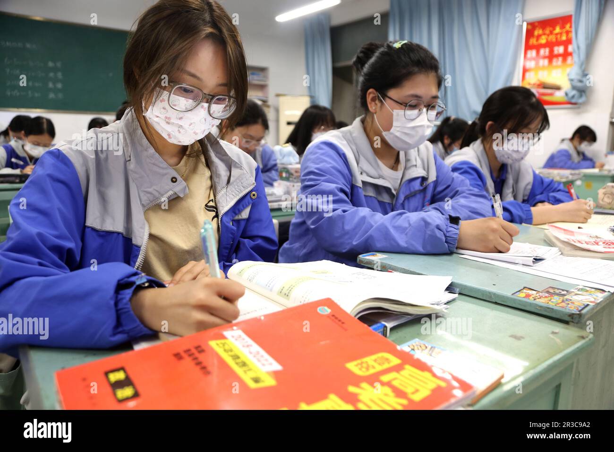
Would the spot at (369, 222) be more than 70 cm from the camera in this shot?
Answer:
Yes
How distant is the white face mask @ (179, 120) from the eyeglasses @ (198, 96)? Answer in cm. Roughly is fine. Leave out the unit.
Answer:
5
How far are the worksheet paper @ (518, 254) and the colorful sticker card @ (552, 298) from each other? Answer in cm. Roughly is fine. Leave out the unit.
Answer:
22
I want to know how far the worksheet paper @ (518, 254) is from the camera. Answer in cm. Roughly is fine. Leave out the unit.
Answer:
101
